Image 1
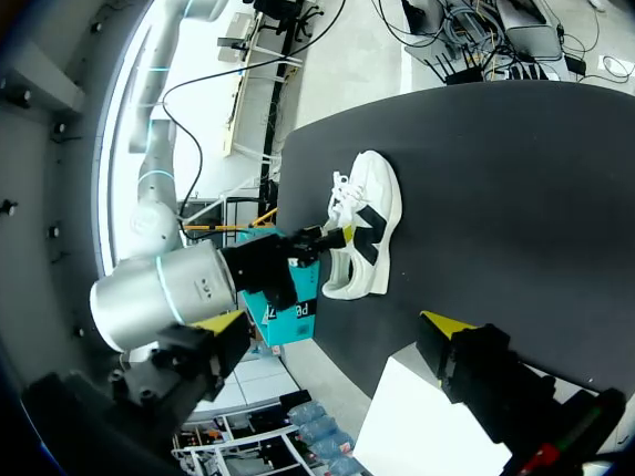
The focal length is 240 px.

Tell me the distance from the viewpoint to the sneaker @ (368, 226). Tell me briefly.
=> 402 mm or so.
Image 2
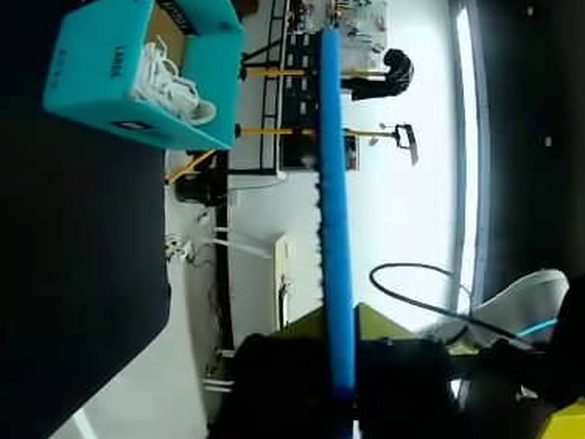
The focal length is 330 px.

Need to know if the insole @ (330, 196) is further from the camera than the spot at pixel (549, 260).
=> Nope.
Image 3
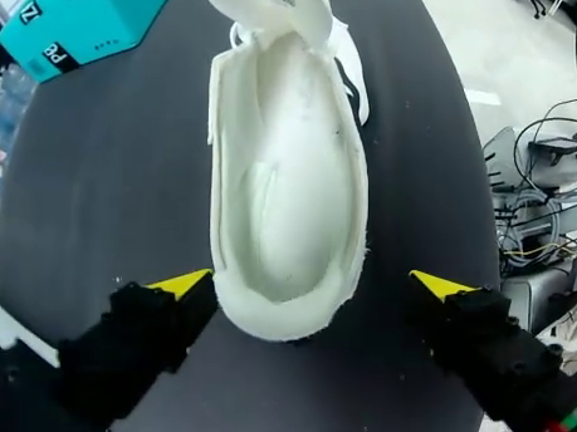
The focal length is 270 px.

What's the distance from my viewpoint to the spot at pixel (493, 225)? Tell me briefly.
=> It's roughly 192 mm from the lens.
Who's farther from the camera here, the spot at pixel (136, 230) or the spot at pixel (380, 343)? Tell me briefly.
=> Looks like the spot at pixel (136, 230).
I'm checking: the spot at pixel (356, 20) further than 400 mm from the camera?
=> Nope.
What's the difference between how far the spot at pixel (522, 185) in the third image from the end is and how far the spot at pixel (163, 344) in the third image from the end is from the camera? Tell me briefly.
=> by 149 mm
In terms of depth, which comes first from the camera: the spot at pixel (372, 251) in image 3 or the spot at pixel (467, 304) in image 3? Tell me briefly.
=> The nearer one is the spot at pixel (467, 304) in image 3.
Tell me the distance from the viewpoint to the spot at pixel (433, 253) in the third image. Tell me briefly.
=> I'd say 193 mm.
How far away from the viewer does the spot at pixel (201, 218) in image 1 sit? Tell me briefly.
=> The camera is 2695 mm from the spot at pixel (201, 218) in image 1.
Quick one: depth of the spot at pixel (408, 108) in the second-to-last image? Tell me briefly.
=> The camera is 3026 mm from the spot at pixel (408, 108) in the second-to-last image.
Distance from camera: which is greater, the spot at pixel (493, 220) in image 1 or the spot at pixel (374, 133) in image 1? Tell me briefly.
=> It would be the spot at pixel (374, 133) in image 1.
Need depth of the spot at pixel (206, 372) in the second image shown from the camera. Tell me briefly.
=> I'd estimate 2806 mm.
